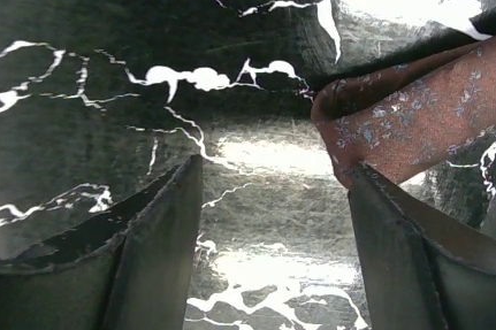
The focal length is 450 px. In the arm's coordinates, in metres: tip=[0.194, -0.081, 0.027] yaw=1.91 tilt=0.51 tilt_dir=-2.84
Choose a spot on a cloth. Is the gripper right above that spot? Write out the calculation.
Cloth: at (401, 120)
Where the gripper would land: (272, 144)
Gap right in the picture ≈ 0.042 m
Gap up in the picture ≈ 0.017 m
Picture right, in the arm's axes = (cos(yaw), sin(yaw)) = (cos(1.91), sin(1.91)) = (-0.333, 0.943)
Picture up, in the arm's axes = (-sin(yaw), cos(yaw)) = (-0.943, -0.333)
Move = gap right · picture right + gap up · picture up = 0.042 · (-0.333, 0.943) + 0.017 · (-0.943, -0.333) = (-0.030, 0.034) m
Target = tip + move = (0.194, -0.081) + (-0.030, 0.034) = (0.164, -0.047) m
Length of the move = √((-0.030)² + 0.034²) = 0.045 m
Lined up (within 0.02 m)? 0.045 ≥ 0.02, so no
